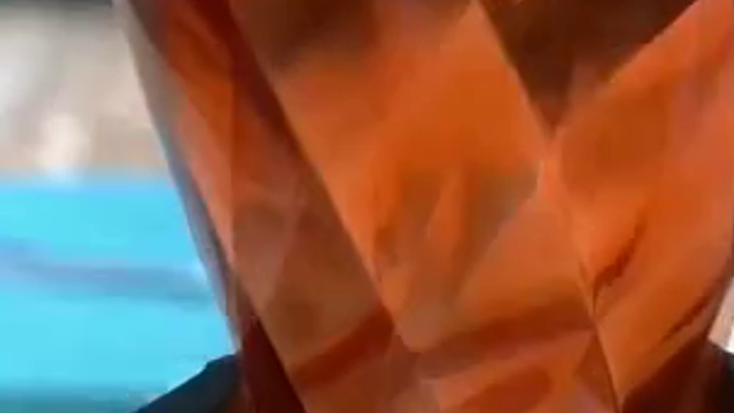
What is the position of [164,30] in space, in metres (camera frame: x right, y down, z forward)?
(-0.017, -0.015, 0.068)

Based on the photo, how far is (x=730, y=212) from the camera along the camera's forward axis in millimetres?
75

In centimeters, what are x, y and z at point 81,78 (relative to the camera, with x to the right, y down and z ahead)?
(-14.9, -6.6, 42.4)

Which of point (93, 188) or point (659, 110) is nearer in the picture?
point (659, 110)

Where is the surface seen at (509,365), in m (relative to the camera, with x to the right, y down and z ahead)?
(0.015, 0.017, 0.081)

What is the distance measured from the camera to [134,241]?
13.31 inches

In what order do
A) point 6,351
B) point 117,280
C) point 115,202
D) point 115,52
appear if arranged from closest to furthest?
point 6,351 < point 117,280 < point 115,202 < point 115,52

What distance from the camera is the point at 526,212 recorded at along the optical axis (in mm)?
71

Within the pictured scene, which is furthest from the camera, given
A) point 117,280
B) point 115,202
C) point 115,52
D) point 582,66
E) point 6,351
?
point 115,52

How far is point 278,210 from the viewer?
7.3cm

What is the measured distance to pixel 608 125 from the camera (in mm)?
68

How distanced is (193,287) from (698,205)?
0.271 metres

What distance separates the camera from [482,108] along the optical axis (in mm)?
66

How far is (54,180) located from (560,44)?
1.143ft

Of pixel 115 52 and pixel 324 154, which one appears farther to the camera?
pixel 115 52

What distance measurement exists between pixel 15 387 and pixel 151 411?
223mm

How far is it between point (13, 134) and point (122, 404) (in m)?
0.176

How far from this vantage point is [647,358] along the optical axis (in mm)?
83

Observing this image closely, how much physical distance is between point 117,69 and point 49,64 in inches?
1.40

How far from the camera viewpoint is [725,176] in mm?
73

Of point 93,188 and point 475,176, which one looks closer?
point 475,176

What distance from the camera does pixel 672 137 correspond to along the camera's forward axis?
0.069 meters
